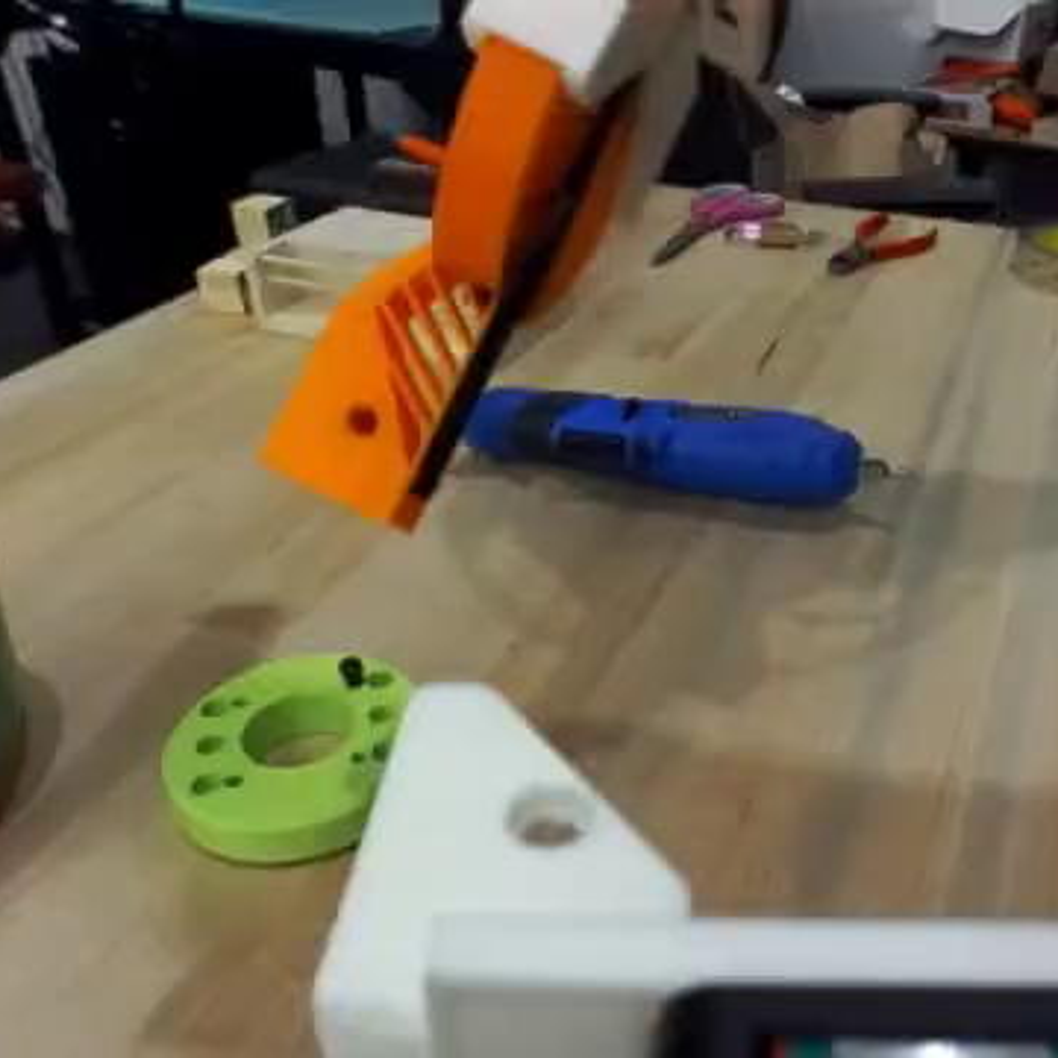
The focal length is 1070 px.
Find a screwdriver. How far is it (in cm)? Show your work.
Pixel: (733, 454)
Opposite edges: (674, 489), (684, 404)
Apparent size = √((684 − 674)² + (489 − 404)²) = 86 px
Actual size ≈ 4.2 cm
Depth = focal length × actual size ÷ apparent size = 1070 × 4.2 ÷ 86 = 52.3 cm
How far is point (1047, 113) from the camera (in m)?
1.887
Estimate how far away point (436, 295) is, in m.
0.266
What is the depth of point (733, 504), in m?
0.538
